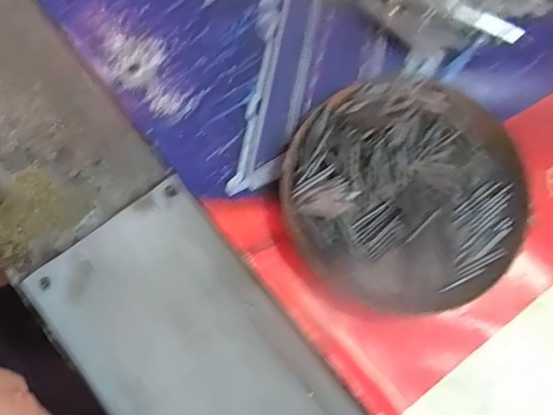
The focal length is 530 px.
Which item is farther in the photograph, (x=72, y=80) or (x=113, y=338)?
(x=72, y=80)

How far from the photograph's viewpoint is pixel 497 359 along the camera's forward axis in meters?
0.268

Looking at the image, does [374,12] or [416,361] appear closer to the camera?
[416,361]

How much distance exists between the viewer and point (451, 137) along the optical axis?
0.931ft

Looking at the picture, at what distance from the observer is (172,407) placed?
0.243 meters

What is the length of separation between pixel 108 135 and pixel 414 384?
0.659 ft

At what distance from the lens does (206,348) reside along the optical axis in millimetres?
253

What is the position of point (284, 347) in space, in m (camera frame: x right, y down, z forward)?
(0.003, 0.067, 0.256)

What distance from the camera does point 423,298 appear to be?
10.33 inches

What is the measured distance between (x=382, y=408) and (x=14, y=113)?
24.6 cm

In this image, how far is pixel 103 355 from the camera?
248 mm

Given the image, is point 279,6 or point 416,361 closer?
point 416,361

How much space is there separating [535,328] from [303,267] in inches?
4.55

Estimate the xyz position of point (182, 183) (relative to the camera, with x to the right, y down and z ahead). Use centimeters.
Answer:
(-4.9, -1.2, 27.4)

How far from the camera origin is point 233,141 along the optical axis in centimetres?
28.7

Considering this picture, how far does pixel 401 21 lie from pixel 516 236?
127 millimetres

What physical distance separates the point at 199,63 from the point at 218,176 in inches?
2.60

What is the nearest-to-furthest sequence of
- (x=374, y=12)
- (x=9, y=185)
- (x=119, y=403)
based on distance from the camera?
(x=119, y=403), (x=9, y=185), (x=374, y=12)

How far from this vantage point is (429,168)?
11.12 inches

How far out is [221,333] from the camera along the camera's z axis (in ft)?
0.837

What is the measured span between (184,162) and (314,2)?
116mm

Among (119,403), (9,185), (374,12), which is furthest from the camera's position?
(374,12)

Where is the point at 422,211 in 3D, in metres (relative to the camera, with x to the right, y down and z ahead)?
(0.072, 0.002, 0.278)
